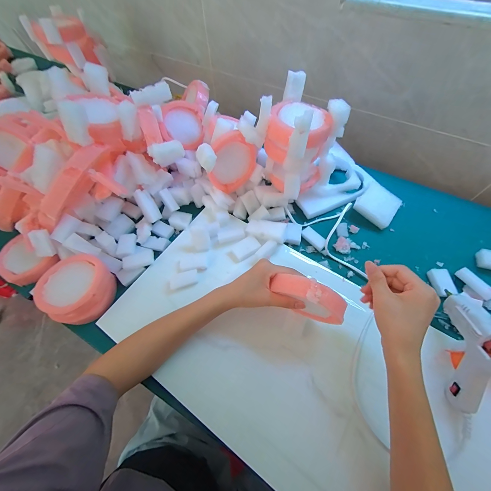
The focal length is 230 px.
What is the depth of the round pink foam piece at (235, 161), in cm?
44.0
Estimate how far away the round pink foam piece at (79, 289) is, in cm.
38.6
